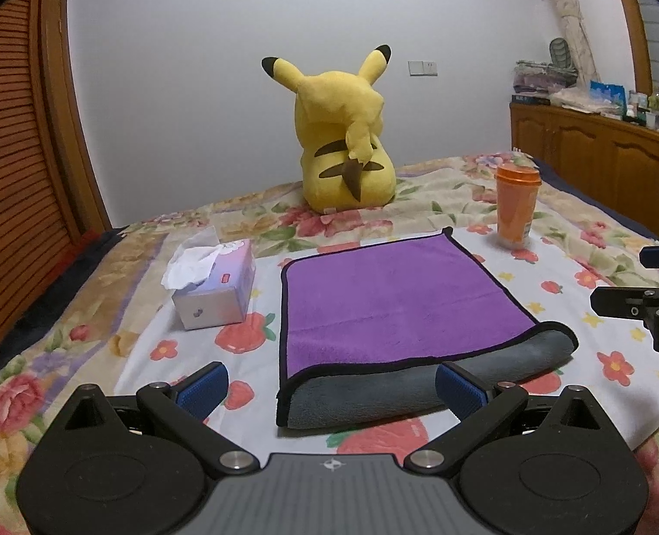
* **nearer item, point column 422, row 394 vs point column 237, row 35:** Point column 422, row 394
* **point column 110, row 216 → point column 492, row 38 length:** 2585 millimeters
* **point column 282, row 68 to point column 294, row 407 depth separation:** 513 millimeters
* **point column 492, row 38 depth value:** 1409 millimeters
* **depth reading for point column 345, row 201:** 744 millimeters
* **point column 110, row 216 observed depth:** 1647 millimeters
